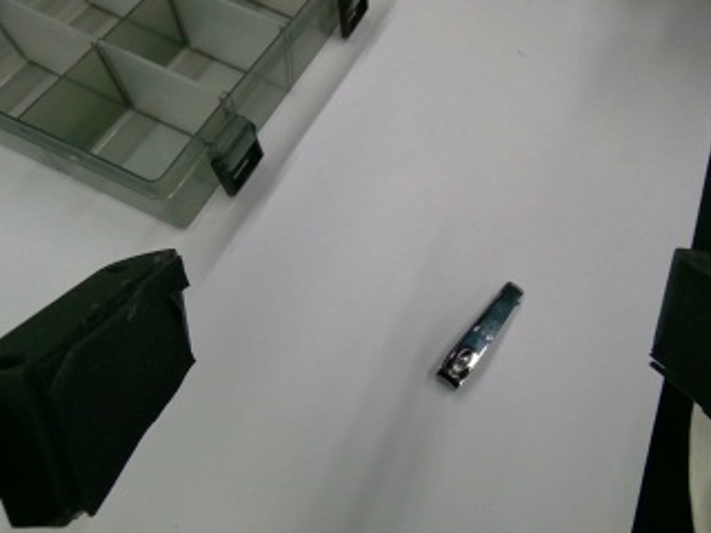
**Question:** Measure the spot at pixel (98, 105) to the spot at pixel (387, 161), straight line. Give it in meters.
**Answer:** 0.137 meters

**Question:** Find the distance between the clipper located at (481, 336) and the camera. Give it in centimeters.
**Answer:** Its depth is about 20.1 centimeters.

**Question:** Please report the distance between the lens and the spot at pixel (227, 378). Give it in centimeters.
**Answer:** 19.9 centimeters from the camera.

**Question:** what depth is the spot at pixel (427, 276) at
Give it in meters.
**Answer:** The spot at pixel (427, 276) sits about 0.221 meters away.

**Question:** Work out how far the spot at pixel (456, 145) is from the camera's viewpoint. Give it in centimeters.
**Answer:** Close to 25.2 centimeters.

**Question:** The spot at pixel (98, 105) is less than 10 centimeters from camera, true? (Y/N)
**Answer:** N

